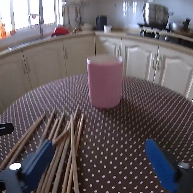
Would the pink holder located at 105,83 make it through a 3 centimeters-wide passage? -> No.
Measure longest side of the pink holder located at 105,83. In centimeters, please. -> 13.2
